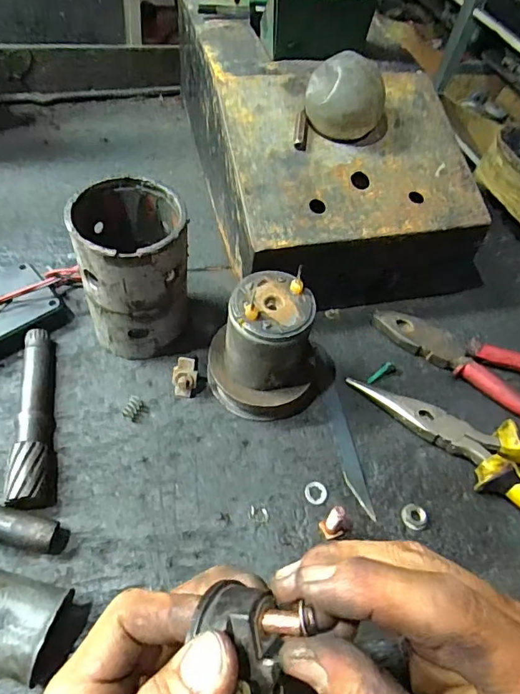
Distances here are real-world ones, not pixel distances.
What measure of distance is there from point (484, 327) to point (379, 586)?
293 millimetres

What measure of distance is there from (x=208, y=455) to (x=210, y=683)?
157 millimetres

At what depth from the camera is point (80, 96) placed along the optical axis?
54.3cm

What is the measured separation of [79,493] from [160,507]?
0.161 ft

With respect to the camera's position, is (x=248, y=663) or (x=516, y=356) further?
(x=516, y=356)

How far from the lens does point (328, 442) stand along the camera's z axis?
324 millimetres

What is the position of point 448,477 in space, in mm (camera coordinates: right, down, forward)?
(122, 84, 321)

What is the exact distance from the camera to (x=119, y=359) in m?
0.341

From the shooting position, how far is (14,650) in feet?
0.732

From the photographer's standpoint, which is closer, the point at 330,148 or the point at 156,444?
the point at 156,444

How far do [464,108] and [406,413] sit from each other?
4.641 ft

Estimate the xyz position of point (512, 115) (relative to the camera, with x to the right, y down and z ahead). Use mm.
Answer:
(823, -756, 1568)

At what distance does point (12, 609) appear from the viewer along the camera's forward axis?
231 mm

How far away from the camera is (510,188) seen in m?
1.264

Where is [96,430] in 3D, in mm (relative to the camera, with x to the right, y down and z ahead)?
(-106, 54, 313)

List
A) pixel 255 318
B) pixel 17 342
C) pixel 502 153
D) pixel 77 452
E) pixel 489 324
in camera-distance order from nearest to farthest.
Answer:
pixel 255 318 → pixel 77 452 → pixel 17 342 → pixel 489 324 → pixel 502 153

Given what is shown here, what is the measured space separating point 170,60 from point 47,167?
21.2 centimetres

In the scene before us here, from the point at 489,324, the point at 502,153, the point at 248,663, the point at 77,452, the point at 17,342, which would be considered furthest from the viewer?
the point at 502,153

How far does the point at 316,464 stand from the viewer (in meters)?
0.316

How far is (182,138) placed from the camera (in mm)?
517

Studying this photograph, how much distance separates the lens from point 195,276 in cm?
39.6

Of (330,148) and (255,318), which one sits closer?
(255,318)

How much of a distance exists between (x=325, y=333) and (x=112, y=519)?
7.75 inches
